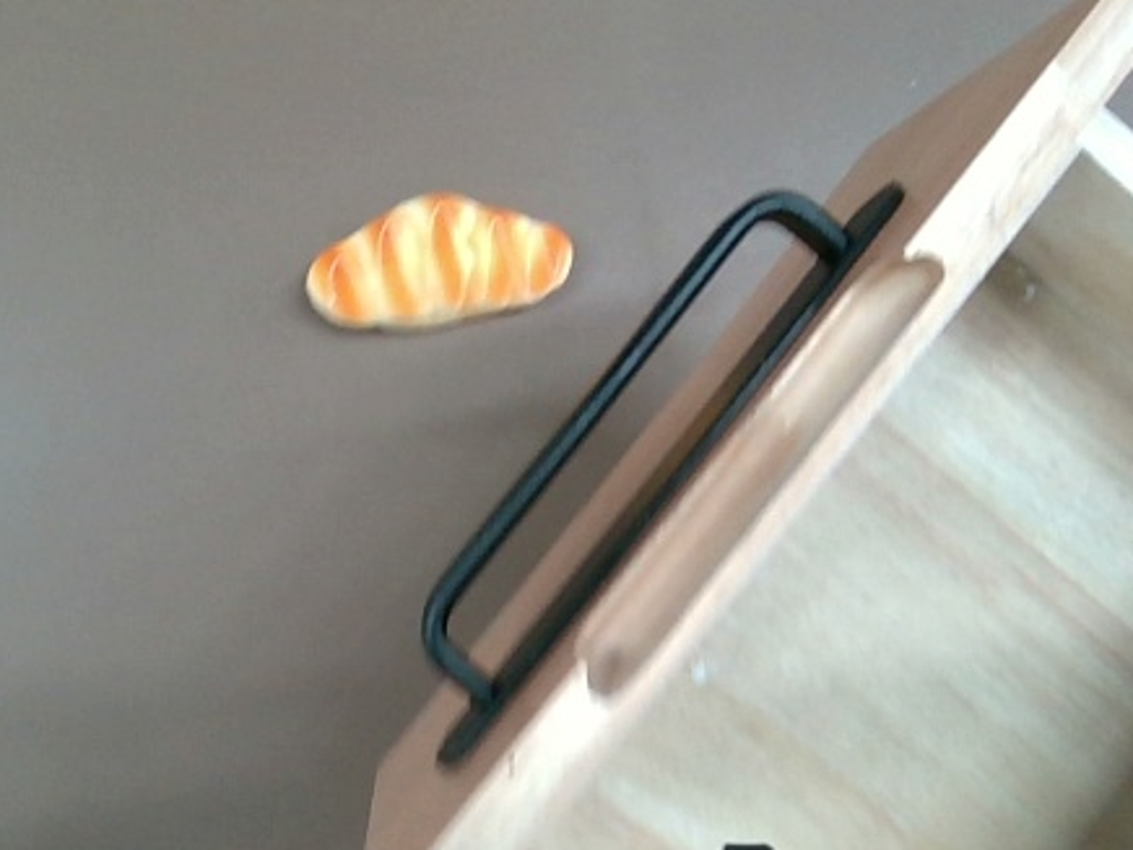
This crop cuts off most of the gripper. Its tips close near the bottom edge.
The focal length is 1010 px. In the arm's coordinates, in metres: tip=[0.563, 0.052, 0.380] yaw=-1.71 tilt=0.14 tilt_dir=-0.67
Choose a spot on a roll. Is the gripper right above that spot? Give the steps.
Roll: pixel (435, 263)
Spot straight below the gripper: (418, 561)
Gap right in the picture ≈ 0.010 m
Gap up in the picture ≈ 0.150 m
Picture right, in the arm's axes = (cos(yaw), sin(yaw)) = (cos(-1.71), sin(-1.71)) = (-0.139, -0.990)
Picture up, in the arm's axes = (-sin(yaw), cos(yaw)) = (0.990, -0.139)
Move = gap right × picture right + gap up × picture up = 0.010 × (-0.139, -0.990) + 0.150 × (0.990, -0.139) = (0.147, -0.031) m
Target = tip + move = (0.563, 0.052) + (0.147, -0.031) = (0.710, 0.021) m
Length of the move = √(0.147² + (-0.031)²) = 0.150 m
Lined up (within 0.02 m)? 0.150 ≥ 0.02, so no
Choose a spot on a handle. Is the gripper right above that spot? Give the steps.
Handle: pixel (575, 435)
Spot straight below the gripper: (418, 561)
Gap right in the picture ≈ 0.044 m
Gap up in the picture ≈ 0.063 m
Picture right, in the arm's axes = (cos(yaw), sin(yaw)) = (cos(-1.71), sin(-1.71)) = (-0.139, -0.990)
Picture up, in the arm's axes = (-sin(yaw), cos(yaw)) = (0.990, -0.139)
Move = gap right × picture right + gap up × picture up = 0.044 × (-0.139, -0.990) + 0.063 × (0.990, -0.139) = (0.056, -0.052) m
Target = tip + move = (0.563, 0.052) + (0.056, -0.052) = (0.619, 0.000) m
Length of the move = √(0.056² + (-0.052)²) = 0.076 m
Lined up (within 0.02 m)? 0.076 ≥ 0.02, so no
